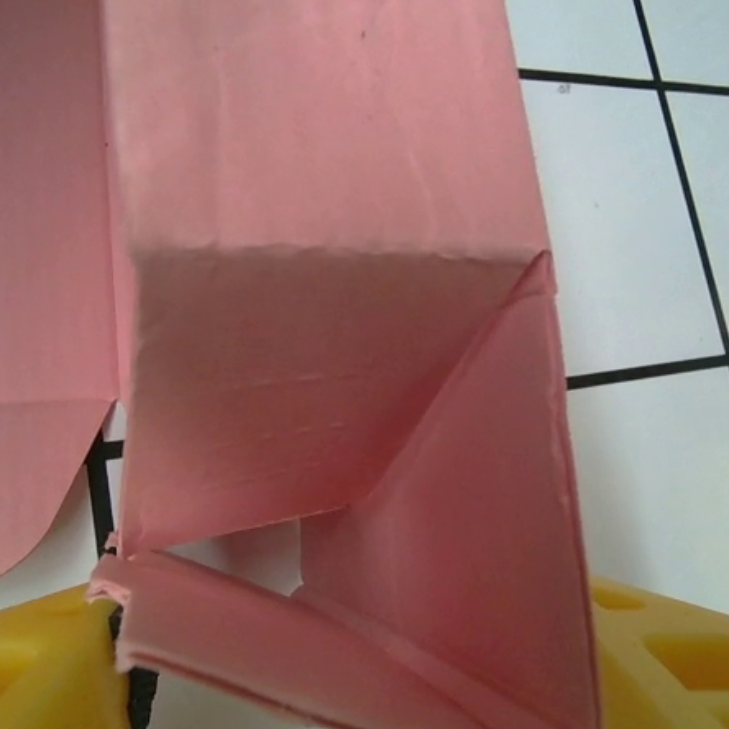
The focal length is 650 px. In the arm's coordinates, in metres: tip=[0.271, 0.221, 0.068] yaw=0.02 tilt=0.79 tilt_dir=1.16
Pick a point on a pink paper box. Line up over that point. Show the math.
Pink paper box: pixel (311, 166)
Where the gripper would land: (242, 583)
Error right in the image ≈ -0.020 m (as if seen from straight overhead; perspective puts the point's pixel right of the landing spot)
Error up in the image ≈ 0.041 m
Image right, in the arm's axes = (cos(yaw), sin(yaw)) = (cos(0.02), sin(0.02)) = (1.000, 0.020)
Image up, in the arm's axes = (-sin(yaw), cos(yaw)) = (-0.020, 1.000)
Move = error right * image right + error up * image up = -0.020 * (1.000, 0.020) + 0.041 * (-0.020, 1.000) = (-0.021, 0.041) m
Target = tip + move = (0.271, 0.221) + (-0.021, 0.041) = (0.250, 0.262) m
Length of the move = sqrt((-0.021)^2 + 0.041^2) = 0.046 m
Already lined up (within 0.02 m)? 0.046 >= 0.02, so no
